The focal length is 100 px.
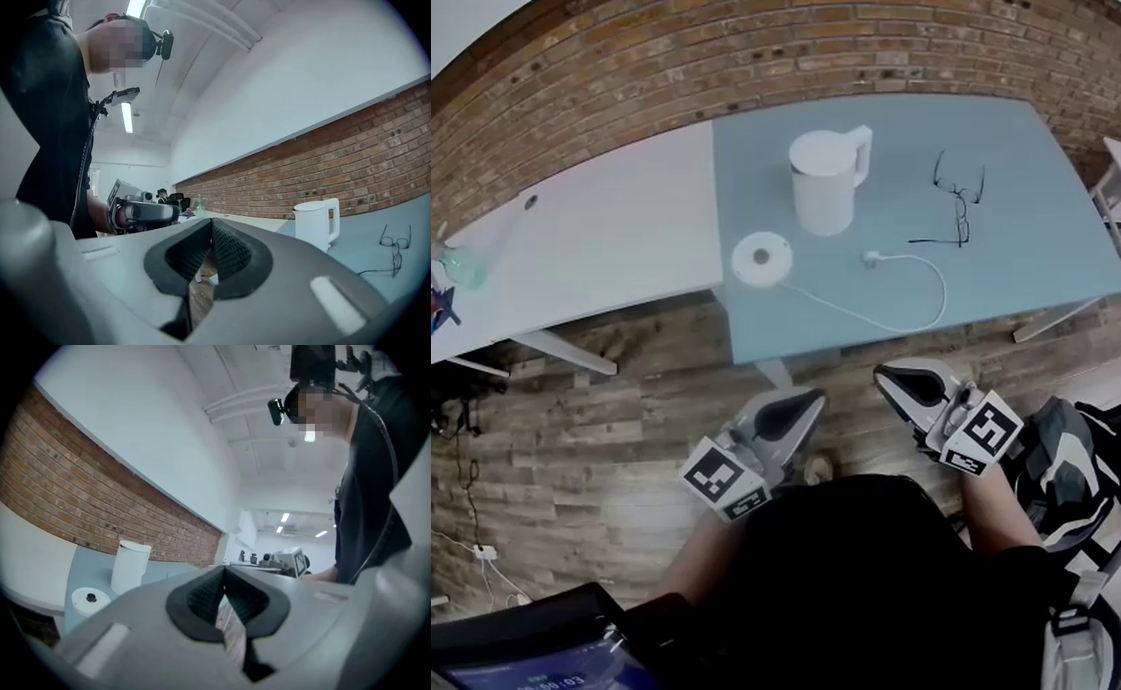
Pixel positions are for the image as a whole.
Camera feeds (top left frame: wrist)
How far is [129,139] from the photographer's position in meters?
2.733

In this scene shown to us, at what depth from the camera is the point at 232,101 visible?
113.9 centimetres

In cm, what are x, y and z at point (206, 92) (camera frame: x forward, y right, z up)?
(169.8, -17.9, 151.9)

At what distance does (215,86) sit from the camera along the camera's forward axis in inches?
56.76

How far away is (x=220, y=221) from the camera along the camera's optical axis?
3.95 inches

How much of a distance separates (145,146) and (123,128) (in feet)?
3.058

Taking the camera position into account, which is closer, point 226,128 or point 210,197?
point 226,128

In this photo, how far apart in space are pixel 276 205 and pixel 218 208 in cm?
82.7

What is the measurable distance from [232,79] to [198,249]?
1.717 m

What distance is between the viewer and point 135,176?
2.737 meters

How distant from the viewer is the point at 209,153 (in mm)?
1488

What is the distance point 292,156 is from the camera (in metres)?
0.753

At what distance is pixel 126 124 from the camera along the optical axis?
6.370 feet

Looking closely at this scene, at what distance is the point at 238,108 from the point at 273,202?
104.8 cm

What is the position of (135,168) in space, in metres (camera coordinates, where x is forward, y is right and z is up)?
(2.766, -2.421, 0.082)

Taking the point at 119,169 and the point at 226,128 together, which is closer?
the point at 226,128

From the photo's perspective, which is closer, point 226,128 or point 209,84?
point 226,128
